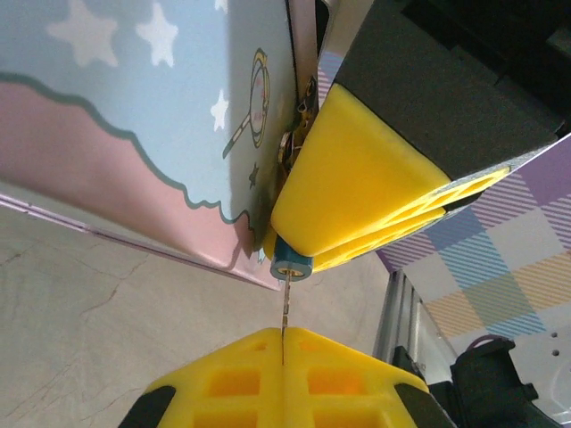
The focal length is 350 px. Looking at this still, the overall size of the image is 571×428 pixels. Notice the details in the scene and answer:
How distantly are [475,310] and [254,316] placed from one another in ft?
1.772

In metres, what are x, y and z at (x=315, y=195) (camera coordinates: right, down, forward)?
(0.008, -0.005, 0.081)

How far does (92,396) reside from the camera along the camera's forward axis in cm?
17.7

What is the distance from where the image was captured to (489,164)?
0.247 ft

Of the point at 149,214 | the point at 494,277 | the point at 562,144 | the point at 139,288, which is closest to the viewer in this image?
the point at 149,214

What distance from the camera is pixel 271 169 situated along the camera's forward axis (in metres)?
0.091

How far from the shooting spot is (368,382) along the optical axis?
0.211 ft

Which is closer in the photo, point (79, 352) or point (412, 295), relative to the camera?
point (79, 352)

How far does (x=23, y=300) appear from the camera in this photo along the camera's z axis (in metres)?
0.173

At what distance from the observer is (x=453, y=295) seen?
664 millimetres

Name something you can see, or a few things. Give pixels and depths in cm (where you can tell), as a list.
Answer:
- thin metal key (285, 305)
- tiny blue padlock (290, 260): 8.8 cm
- tin (126, 117): 4.1 cm

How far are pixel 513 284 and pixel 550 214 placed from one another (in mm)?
139

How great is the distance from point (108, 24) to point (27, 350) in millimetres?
183

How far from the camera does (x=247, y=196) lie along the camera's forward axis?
0.081 m

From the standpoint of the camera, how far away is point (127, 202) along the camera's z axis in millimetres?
45

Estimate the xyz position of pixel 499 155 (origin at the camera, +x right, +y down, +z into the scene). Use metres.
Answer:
(0.048, -0.013, 0.075)

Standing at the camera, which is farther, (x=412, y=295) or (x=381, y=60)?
(x=412, y=295)

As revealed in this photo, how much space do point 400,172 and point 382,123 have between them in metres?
0.011
